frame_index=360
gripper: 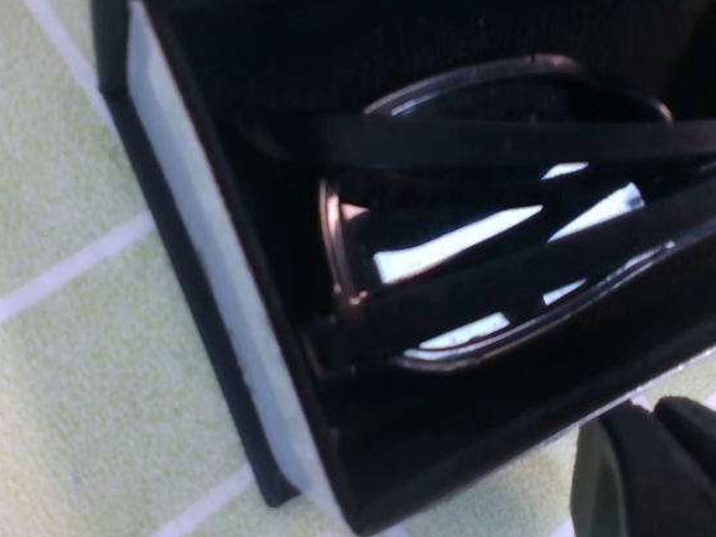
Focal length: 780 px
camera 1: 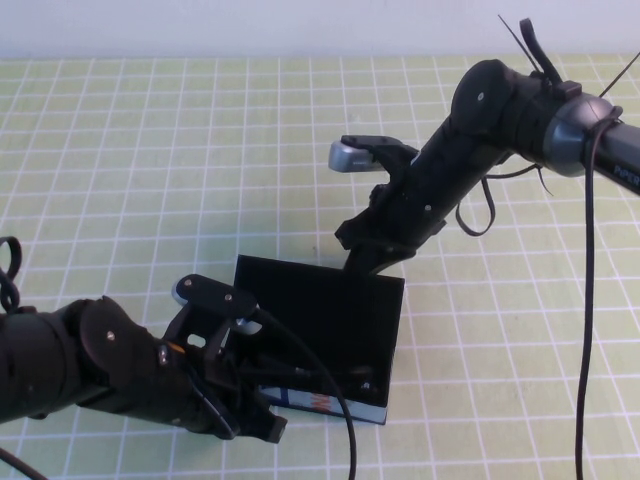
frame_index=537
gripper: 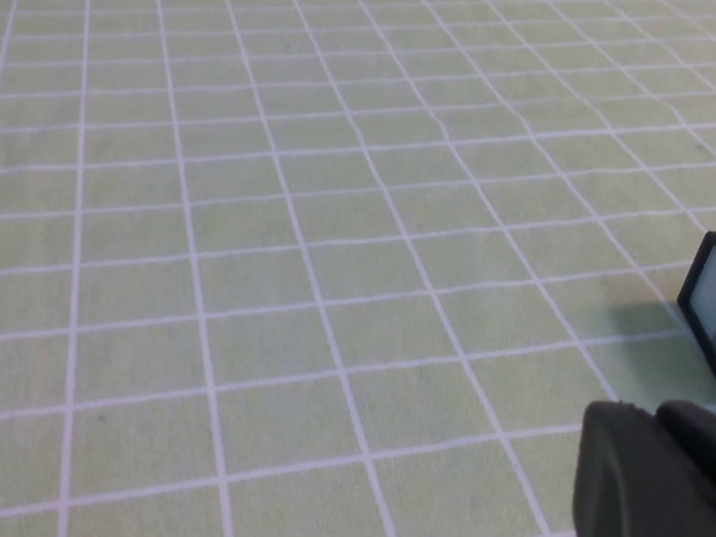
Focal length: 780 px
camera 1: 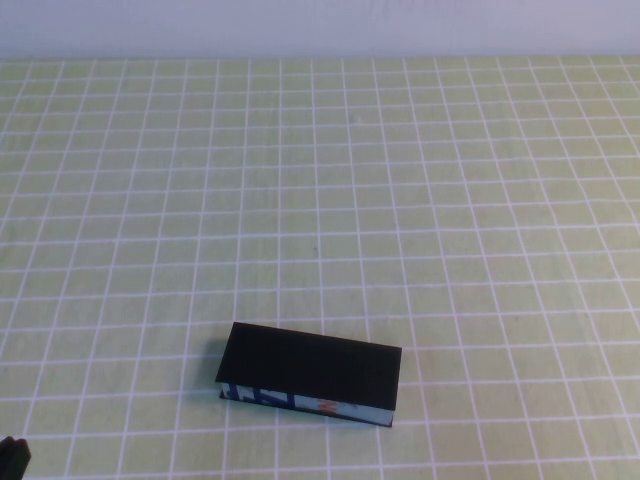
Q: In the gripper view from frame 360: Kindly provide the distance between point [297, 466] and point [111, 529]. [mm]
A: 31mm.
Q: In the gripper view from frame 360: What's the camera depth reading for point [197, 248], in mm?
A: 112mm.
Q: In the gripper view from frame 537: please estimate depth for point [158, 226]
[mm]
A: 346mm.
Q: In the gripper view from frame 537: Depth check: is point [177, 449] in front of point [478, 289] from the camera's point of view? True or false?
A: True.
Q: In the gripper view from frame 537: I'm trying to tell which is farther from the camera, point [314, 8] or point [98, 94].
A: Point [314, 8].
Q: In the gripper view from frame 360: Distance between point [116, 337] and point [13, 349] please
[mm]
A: 14mm.
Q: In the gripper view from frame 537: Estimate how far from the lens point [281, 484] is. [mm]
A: 244mm.
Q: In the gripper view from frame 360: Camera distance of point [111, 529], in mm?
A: 111mm.
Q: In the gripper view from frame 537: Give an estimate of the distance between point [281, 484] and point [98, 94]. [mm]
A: 279mm.
